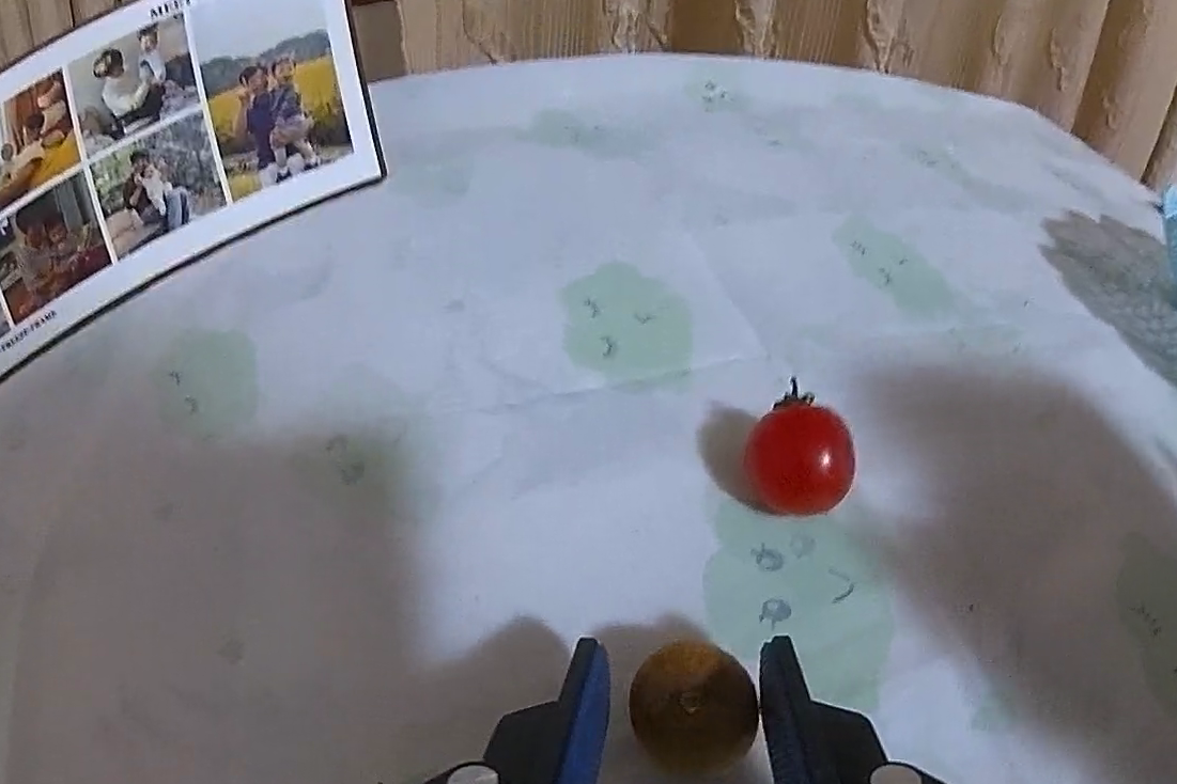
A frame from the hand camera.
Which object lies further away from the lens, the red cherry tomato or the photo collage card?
I'd go with the photo collage card.
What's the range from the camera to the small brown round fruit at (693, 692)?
11.7 cm from the camera.
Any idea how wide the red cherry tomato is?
2.9 cm wide.
